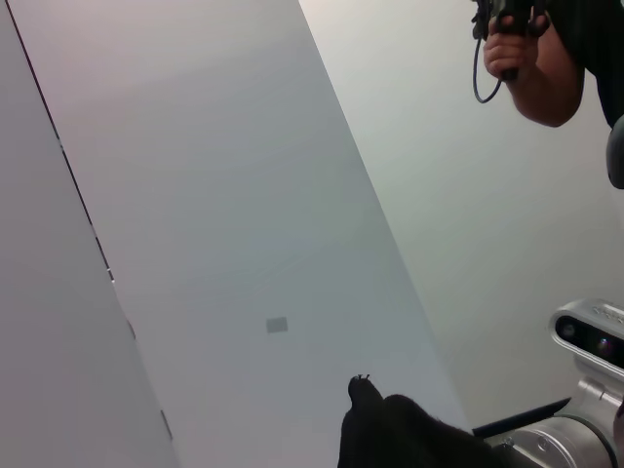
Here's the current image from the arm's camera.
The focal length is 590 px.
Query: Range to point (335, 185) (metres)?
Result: Roughly 0.901 m from the viewpoint.
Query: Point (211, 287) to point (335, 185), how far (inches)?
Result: Approximately 9.6 in.
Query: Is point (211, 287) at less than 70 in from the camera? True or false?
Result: true
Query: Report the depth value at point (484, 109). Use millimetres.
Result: Maybe 1794 mm.
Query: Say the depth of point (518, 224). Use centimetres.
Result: I'd say 178.2 cm.
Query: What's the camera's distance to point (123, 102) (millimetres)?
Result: Roughly 919 mm.
